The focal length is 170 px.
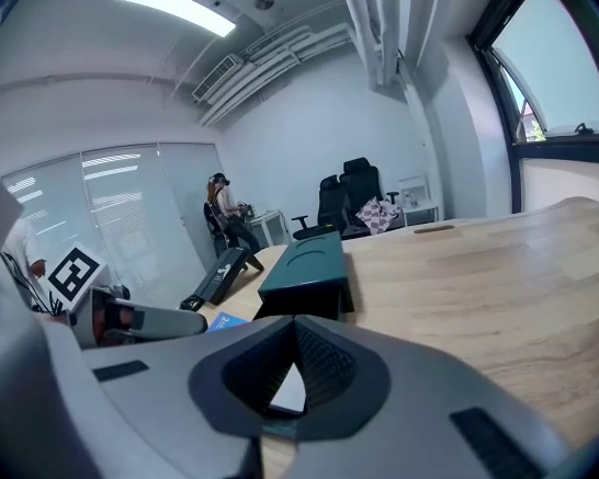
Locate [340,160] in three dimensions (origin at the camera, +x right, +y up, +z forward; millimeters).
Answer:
(575, 1097, 2144)

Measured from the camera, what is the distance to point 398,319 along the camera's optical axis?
0.203 m

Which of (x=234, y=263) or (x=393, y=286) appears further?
(x=234, y=263)

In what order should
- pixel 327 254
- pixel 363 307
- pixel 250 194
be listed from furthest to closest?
pixel 250 194 → pixel 327 254 → pixel 363 307

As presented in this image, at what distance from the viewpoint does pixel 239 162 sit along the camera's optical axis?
2.854 metres

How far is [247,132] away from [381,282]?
10.567ft

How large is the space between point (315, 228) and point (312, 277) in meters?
1.956

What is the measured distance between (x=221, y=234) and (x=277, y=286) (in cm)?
220.7

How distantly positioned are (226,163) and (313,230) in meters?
2.279

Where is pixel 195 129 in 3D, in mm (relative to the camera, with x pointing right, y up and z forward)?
(-1862, 1971, 2356)

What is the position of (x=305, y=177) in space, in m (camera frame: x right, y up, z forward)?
(0.094, 0.957, 2.442)

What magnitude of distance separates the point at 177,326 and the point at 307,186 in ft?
8.289

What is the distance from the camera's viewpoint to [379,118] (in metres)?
1.740

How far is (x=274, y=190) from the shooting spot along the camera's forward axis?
274.1 cm

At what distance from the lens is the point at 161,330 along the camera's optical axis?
11.9 centimetres

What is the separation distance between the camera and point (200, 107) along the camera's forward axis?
239.8cm

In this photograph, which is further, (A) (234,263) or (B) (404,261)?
(A) (234,263)

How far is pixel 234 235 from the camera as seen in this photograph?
2280mm

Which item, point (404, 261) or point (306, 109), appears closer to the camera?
point (404, 261)

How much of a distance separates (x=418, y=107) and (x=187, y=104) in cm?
359.5

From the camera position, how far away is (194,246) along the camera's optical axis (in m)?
2.301

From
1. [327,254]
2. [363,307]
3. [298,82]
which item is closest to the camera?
[363,307]

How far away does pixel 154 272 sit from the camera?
5.729 ft
